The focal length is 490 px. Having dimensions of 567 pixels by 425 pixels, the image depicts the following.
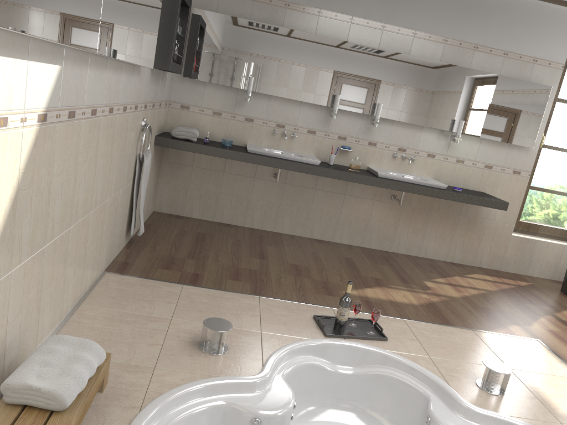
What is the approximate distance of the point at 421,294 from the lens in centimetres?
392

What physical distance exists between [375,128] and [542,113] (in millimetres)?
1617

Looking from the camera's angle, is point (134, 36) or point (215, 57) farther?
point (215, 57)

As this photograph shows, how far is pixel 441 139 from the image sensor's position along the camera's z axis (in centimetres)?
481

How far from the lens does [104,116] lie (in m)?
2.53

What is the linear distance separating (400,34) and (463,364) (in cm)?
306

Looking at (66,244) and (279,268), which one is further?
(279,268)

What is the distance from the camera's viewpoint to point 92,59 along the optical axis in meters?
2.19

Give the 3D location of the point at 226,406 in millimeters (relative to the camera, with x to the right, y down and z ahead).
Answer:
(-248, 849, 2147)

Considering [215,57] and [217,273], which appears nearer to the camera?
[217,273]

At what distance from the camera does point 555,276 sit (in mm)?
5237

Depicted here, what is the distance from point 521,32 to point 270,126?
252cm

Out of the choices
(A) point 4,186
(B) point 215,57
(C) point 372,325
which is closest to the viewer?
(A) point 4,186

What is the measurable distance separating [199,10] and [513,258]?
396 cm

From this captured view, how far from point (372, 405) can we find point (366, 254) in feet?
7.03

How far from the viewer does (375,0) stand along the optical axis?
4.47 metres

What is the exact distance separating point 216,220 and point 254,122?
1.03 metres

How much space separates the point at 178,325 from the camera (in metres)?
2.63

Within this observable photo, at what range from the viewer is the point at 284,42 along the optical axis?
4.42m

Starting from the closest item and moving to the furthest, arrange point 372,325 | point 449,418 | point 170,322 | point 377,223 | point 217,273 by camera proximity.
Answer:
point 449,418 < point 170,322 < point 372,325 < point 217,273 < point 377,223

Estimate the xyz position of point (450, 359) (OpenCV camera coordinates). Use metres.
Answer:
(0.98, 0.86, 2.89)

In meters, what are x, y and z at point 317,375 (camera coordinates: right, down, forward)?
(0.19, 0.90, 2.72)

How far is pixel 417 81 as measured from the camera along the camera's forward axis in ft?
15.0
